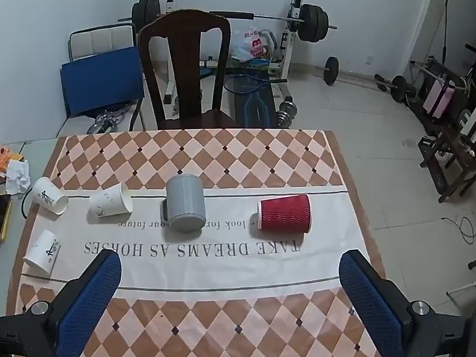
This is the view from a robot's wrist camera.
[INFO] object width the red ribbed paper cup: 7.9 centimeters
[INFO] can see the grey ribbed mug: YES
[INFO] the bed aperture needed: Not in frame
